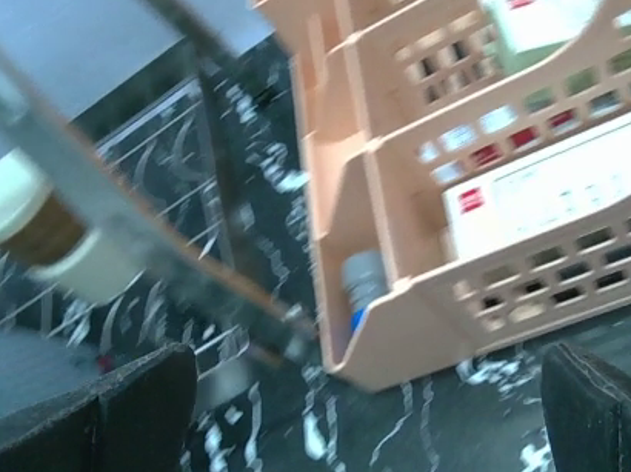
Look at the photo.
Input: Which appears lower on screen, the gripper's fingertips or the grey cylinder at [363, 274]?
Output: The gripper's fingertips
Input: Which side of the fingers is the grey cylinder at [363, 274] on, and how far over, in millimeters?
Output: Left: 10 millimeters
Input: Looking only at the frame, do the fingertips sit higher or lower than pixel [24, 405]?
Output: Higher
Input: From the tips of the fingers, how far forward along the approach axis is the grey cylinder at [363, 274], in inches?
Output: Approx. 5.3 inches
